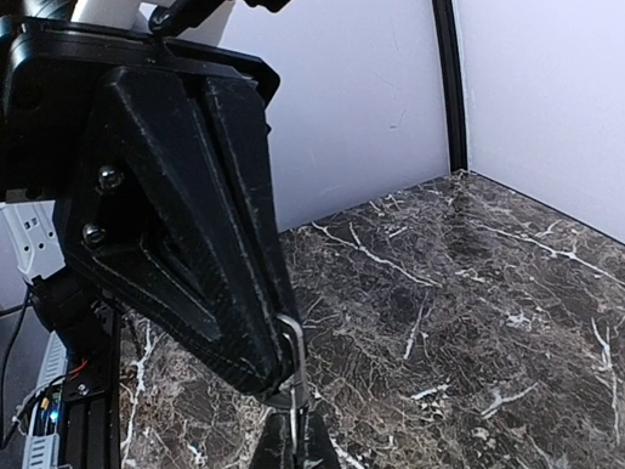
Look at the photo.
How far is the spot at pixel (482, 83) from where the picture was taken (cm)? Estimated at 72.9 centimeters.
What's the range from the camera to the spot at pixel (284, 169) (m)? Maybe 0.748 meters.
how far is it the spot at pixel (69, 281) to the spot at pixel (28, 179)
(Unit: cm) Looks like 40.3 centimeters.
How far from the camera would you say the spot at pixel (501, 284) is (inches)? Its depth is about 19.5 inches.
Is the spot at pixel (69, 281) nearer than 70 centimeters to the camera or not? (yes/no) yes
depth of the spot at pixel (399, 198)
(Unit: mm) The camera is 764 millimeters from the spot at pixel (399, 198).
